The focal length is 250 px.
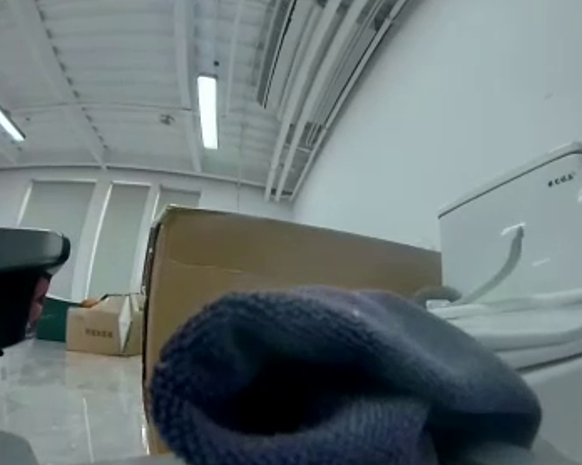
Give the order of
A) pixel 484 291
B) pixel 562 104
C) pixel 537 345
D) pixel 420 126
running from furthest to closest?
pixel 420 126
pixel 562 104
pixel 484 291
pixel 537 345

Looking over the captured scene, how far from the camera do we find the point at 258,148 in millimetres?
3759

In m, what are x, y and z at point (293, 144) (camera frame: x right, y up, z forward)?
(0.004, 1.021, 3.059)

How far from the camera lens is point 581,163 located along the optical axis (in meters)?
0.232

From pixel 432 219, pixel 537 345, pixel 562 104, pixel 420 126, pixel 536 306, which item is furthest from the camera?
pixel 420 126

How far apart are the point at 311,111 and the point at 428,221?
2.108 m

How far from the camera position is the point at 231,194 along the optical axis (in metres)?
4.314

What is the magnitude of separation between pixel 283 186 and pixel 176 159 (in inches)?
67.98

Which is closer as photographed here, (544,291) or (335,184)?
(544,291)

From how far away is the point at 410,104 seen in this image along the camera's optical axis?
1.211 m

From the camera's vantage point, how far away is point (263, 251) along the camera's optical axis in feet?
1.809

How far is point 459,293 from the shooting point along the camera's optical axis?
41.1 cm

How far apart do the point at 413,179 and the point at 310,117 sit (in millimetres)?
1966

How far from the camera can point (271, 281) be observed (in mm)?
534

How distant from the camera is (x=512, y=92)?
580mm

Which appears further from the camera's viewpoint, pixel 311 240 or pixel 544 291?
pixel 311 240

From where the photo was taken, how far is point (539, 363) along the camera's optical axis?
0.313 ft

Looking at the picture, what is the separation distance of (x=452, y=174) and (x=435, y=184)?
9.0cm

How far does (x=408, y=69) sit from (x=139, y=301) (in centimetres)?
310.2

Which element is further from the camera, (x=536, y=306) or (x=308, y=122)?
(x=308, y=122)

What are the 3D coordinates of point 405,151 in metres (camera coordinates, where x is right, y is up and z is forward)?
(0.532, 0.421, 1.172)

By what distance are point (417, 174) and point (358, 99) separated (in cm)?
134.0

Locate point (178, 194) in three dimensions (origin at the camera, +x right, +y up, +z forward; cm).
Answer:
(-183.7, 64.8, 431.1)
